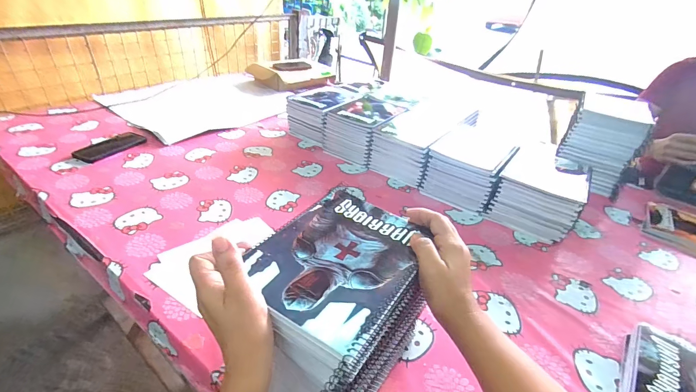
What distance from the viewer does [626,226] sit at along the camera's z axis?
82.1cm

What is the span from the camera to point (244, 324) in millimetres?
280

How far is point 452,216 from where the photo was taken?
2.612 ft

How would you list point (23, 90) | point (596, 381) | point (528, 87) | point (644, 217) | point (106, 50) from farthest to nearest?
point (528, 87) > point (106, 50) > point (23, 90) > point (644, 217) > point (596, 381)

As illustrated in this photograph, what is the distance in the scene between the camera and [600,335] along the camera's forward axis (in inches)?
21.60

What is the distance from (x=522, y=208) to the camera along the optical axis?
74.0 centimetres

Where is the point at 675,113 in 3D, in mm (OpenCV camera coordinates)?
(1160, -293, 1199)

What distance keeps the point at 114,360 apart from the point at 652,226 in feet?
6.06

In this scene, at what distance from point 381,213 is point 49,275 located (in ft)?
5.23

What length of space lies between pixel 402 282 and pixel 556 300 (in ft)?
1.36

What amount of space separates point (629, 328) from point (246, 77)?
1601 millimetres

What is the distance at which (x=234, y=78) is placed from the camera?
5.155 ft

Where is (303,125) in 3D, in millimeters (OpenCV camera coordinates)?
(-138, -216, 1042)

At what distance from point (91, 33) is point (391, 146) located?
44.50 inches

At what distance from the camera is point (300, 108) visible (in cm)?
102.6

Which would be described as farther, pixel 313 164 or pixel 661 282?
pixel 313 164

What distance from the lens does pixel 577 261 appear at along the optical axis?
69.9 centimetres

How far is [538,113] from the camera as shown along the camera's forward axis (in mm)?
1837

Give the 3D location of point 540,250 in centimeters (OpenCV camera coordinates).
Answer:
(40.8, 11.6, 71.7)

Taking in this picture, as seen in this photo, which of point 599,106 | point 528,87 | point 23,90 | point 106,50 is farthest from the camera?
point 528,87

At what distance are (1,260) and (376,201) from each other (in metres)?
1.48

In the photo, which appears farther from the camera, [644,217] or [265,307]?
[644,217]
